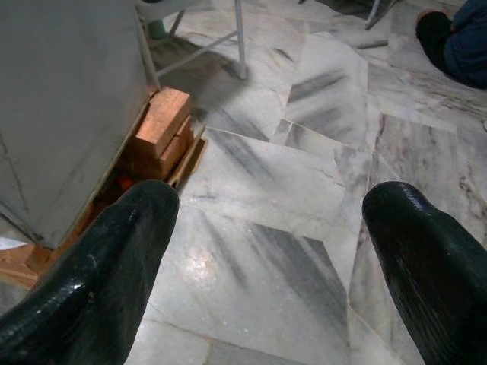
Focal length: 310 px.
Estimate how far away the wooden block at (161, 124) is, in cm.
80.2
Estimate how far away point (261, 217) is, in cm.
91.9
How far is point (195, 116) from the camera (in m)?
1.113
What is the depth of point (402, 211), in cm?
8.4
